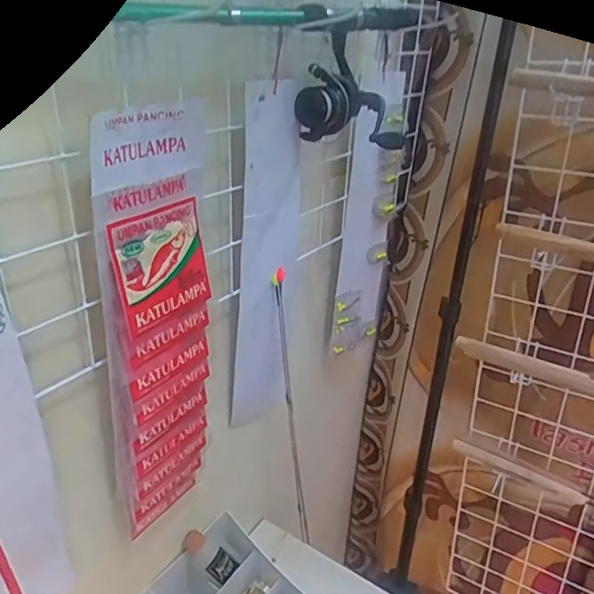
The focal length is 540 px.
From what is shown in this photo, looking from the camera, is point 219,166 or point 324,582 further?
point 324,582

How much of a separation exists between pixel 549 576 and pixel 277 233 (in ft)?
2.421

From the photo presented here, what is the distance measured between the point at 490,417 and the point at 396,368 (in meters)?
0.185

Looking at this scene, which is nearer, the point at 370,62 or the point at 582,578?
the point at 370,62

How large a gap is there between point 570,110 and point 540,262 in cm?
19.3

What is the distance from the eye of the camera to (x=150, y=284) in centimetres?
45.6

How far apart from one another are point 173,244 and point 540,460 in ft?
2.100

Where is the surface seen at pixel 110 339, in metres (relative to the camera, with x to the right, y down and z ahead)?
(-0.155, 0.035, 0.448)

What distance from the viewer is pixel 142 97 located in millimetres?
426

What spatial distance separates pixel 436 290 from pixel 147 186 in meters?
0.549

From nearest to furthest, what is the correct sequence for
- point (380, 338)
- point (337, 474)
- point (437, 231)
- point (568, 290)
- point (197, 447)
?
point (197, 447), point (568, 290), point (437, 231), point (380, 338), point (337, 474)

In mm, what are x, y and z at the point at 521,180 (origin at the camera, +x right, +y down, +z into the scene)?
(329, -171, 794)

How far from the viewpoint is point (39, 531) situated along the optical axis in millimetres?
458

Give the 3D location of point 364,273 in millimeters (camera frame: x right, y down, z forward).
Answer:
(101, -35, 810)

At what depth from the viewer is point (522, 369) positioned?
71.2 cm

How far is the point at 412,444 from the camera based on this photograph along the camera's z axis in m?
1.048

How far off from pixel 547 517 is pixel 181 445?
0.611 meters

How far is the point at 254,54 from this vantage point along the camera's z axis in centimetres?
51.1

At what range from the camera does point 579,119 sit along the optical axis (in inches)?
23.47

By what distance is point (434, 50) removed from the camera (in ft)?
2.614

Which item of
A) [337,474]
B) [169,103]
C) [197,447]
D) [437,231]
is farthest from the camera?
[337,474]

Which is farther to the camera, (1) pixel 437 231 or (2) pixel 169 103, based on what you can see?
(1) pixel 437 231

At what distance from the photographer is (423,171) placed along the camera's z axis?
0.870 m
